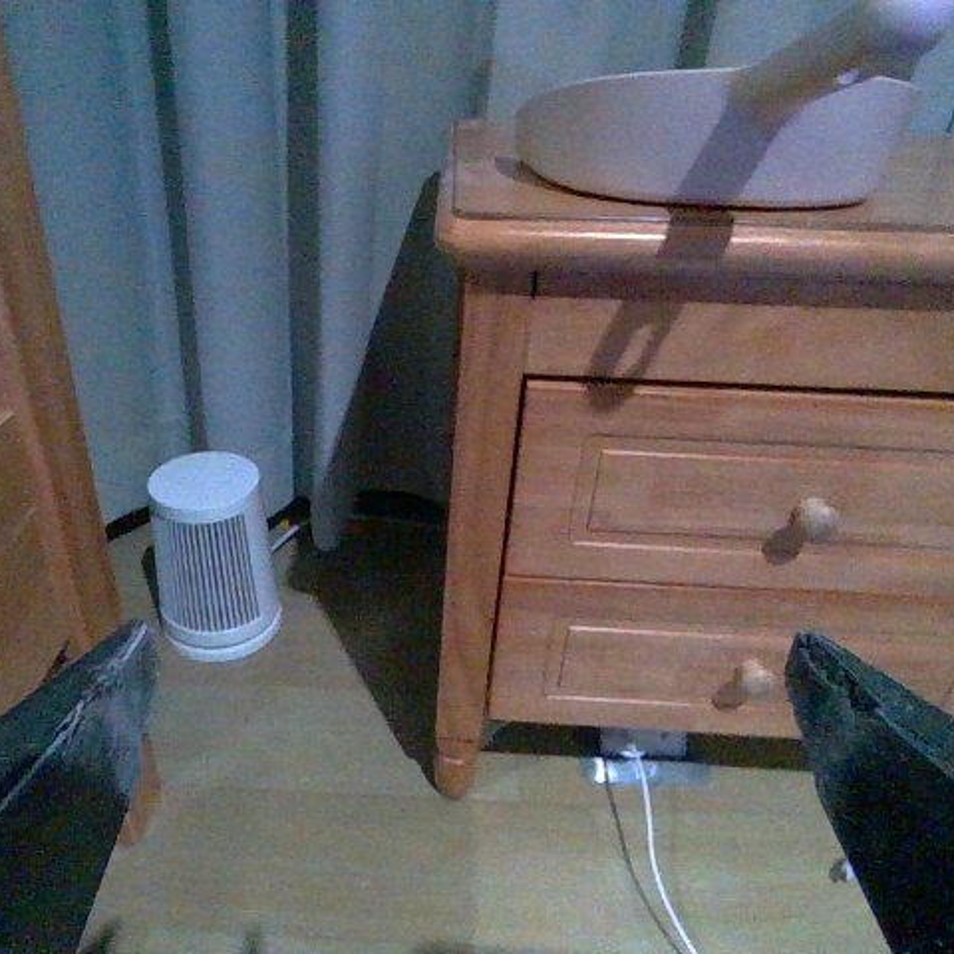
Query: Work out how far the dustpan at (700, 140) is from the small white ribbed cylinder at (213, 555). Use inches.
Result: 22.1 inches
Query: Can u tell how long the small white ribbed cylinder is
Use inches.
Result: 8.6 inches
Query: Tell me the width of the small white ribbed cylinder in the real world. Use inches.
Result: 4.7 inches
